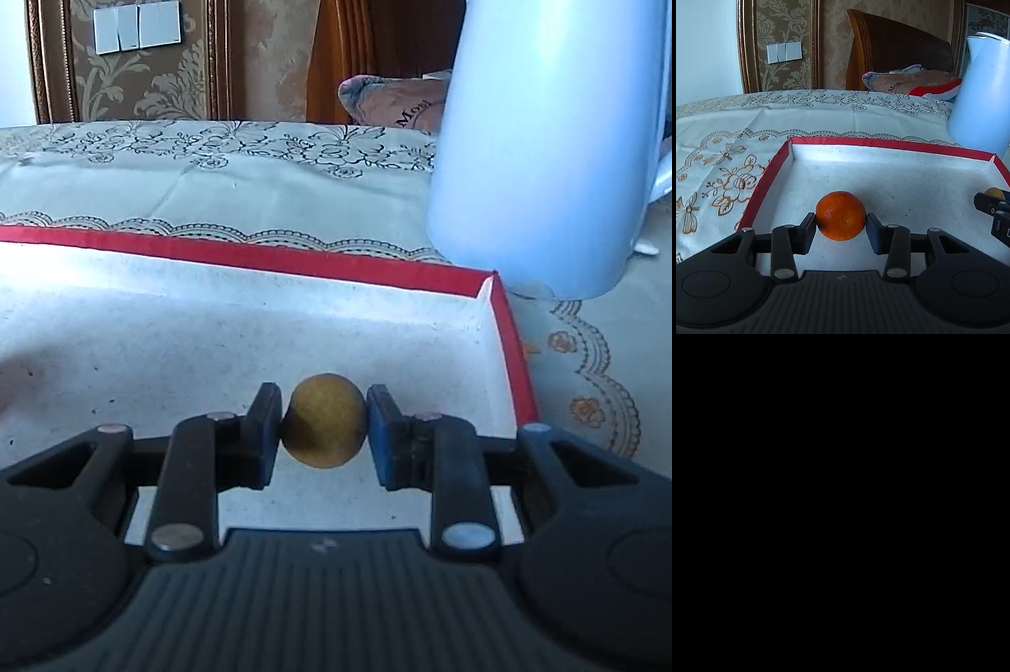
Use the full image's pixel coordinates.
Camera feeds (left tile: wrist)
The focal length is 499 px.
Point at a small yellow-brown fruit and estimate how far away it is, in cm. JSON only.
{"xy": [325, 418], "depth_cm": 12.3}
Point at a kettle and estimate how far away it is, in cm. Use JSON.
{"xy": [559, 105], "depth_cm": 23.8}
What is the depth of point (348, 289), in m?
0.241
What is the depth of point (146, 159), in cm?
44.3
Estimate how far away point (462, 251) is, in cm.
30.4
